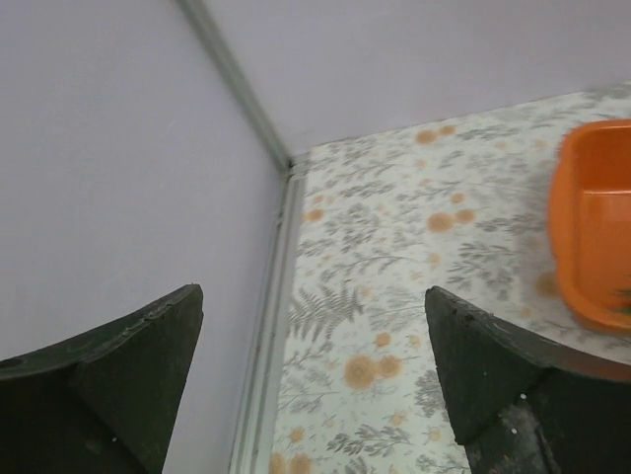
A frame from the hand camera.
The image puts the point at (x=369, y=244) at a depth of sixty-four centimetres.
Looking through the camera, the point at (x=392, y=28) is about sixty centimetres away.
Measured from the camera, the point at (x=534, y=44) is sixty centimetres away.
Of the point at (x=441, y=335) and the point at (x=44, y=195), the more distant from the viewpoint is the point at (x=44, y=195).
